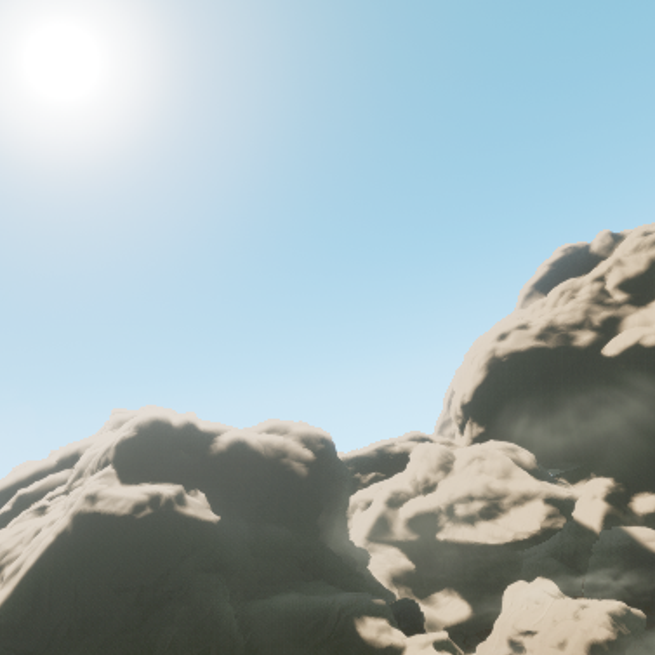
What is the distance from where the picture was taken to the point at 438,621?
3042 inches

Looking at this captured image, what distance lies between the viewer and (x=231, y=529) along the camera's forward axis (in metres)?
60.4

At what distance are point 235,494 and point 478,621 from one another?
40.8 metres

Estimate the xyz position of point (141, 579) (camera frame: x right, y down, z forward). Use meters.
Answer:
(-16.28, 22.43, 49.48)

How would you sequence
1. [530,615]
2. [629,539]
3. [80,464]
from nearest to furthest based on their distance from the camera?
[530,615]
[80,464]
[629,539]

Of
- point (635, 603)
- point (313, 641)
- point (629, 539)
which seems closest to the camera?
point (313, 641)

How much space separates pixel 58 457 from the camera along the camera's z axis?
76.2 metres

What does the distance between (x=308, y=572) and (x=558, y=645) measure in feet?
90.0

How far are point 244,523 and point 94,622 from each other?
18060 mm

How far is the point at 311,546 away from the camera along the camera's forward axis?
66.4m

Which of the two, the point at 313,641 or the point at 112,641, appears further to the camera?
the point at 313,641

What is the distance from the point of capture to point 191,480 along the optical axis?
211 ft

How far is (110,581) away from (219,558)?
11.2m

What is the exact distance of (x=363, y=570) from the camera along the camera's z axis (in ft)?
235

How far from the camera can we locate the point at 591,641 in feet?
186

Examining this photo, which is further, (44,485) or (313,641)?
(44,485)

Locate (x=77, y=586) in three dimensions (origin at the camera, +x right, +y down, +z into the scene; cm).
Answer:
(-2138, 2246, 4837)

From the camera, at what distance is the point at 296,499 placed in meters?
69.7

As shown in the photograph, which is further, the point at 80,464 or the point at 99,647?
the point at 80,464

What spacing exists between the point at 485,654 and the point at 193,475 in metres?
38.4

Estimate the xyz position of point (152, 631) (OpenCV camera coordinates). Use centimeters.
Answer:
(-1474, 2590, 4750)

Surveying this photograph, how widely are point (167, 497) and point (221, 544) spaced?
7407 mm

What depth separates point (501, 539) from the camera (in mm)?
79494
